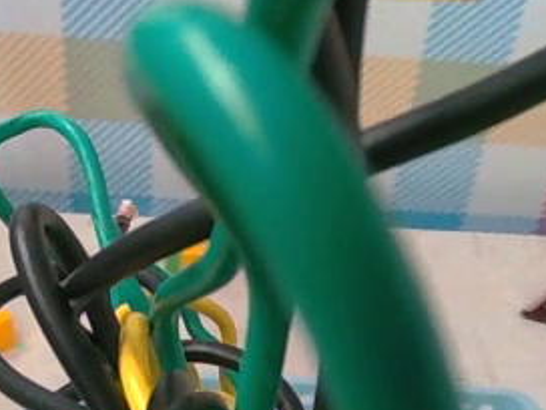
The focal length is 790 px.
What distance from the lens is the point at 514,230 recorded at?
35.97 inches

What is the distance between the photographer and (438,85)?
31.91 inches

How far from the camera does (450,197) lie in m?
0.88

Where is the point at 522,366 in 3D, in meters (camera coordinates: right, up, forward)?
(0.209, -0.136, 0.664)

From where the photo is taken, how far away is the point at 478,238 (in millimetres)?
826

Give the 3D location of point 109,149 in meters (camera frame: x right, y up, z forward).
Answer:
(-0.171, 0.057, 0.822)

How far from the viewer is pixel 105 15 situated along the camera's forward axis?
0.75 metres

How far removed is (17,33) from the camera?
0.75 meters

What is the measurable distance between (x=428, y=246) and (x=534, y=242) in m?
0.12

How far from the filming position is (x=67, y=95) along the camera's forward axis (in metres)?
0.79

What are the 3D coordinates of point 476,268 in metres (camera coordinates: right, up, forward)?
(0.198, -0.063, 0.781)

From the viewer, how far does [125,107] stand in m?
0.80

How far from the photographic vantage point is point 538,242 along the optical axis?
2.735 ft

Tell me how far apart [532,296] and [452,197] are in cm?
16.9
